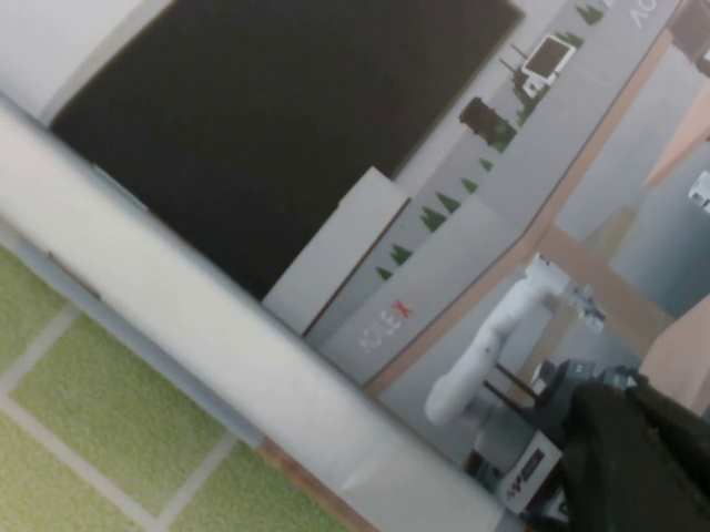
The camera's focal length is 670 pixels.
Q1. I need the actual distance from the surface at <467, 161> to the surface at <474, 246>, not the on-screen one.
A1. 1.9 centimeters or so.

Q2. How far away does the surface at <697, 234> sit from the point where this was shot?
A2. That's 14.8 centimeters.

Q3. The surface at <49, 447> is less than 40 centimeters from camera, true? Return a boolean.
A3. True

